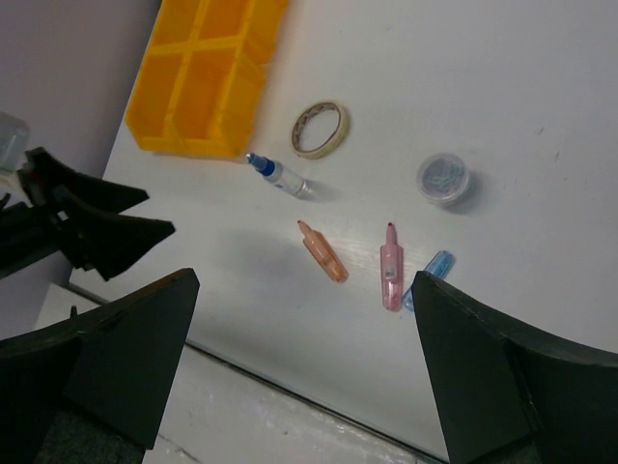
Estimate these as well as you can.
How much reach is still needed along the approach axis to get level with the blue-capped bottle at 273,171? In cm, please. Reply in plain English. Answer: Roughly 29.9 centimeters.
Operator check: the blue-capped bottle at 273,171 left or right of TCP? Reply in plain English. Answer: Confirmed: left.
